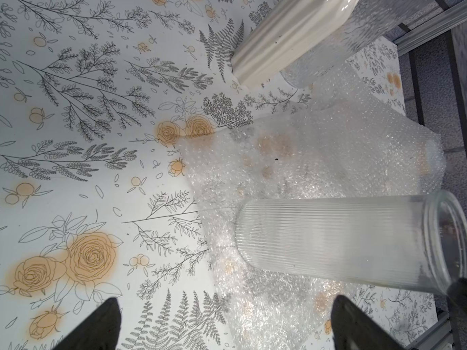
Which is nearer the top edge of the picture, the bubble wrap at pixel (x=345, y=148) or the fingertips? the bubble wrap at pixel (x=345, y=148)
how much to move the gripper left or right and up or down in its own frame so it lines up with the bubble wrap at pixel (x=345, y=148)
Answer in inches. 9.3 to the right / 2.5 down
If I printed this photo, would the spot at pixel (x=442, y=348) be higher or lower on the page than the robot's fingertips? lower
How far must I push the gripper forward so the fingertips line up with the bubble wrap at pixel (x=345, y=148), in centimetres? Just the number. 35.6
